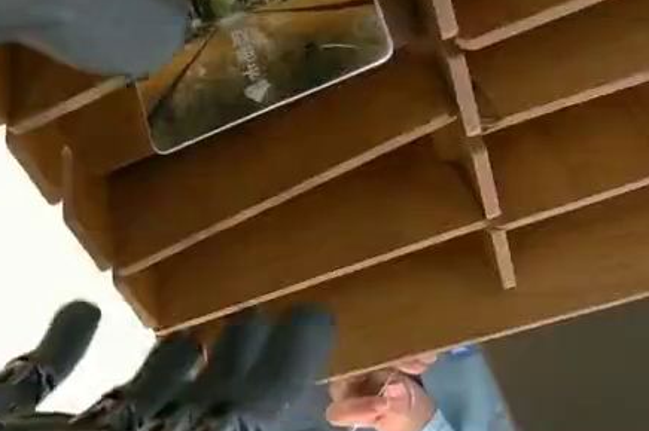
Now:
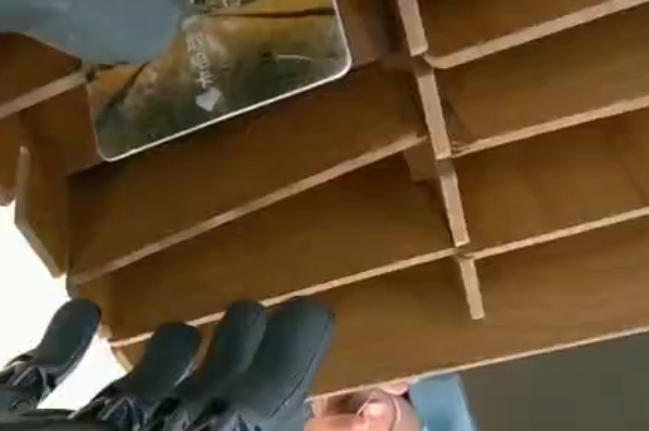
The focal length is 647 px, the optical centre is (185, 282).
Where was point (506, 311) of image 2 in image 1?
[537, 278]
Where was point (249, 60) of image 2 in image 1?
[294, 51]
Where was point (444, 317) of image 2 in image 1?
[474, 288]
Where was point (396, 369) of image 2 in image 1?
[425, 342]
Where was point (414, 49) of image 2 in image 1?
[446, 33]
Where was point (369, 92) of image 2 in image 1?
[399, 78]
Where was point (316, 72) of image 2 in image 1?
[360, 59]
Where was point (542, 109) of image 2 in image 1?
[567, 83]
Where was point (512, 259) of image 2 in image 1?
[542, 227]
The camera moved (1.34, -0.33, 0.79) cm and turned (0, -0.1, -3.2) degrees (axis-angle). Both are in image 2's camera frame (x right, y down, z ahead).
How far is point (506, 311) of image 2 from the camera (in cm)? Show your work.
In image 1: (537, 278)
Lens distortion: small
Without the rotation = (537, 278) rotated by (0, 0.1, 3.2) degrees = (538, 298)
Disparity in x = 538 - 506 = 32 px
Pixels from centre = 538 - 185 = 353 px
Depth = (focal length × move right - pixels from centre × move ahead) / disparity = (647 × 1.34 - 353 × 0.79) / 32 = (866.98 - 278.87) / 32 = 588.11 / 32 = 18.4 cm
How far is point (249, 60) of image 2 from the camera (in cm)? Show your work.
In image 1: (294, 51)
Lens distortion: small
Without the rotation = (294, 51) rotated by (0, 0.1, 3.2) degrees = (308, 57)
Disparity in x = 308 - 249 = 59 px
Pixels from centre = 308 - 185 = 123 px
Depth = (focal length × move right - pixels from centre × move ahead) / disparity = (647 × 1.34 - 123 × 0.79) / 59 = (866.98 - 97.17) / 59 = 769.81 / 59 = 13.0 cm
